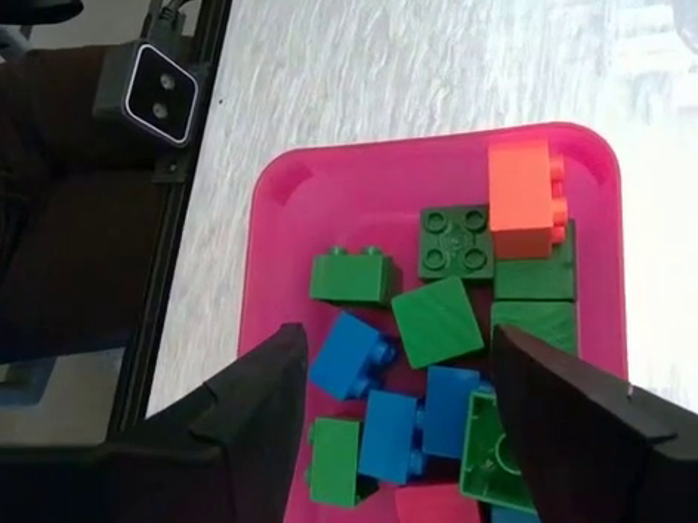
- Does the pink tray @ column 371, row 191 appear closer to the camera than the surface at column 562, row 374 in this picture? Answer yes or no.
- No.
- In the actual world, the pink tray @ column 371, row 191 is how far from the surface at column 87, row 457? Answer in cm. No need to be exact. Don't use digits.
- Twenty centimetres.
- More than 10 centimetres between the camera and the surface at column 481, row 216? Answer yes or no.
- Yes.
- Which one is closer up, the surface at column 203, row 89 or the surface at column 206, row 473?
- The surface at column 206, row 473.
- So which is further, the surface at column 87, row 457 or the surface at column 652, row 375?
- The surface at column 652, row 375.
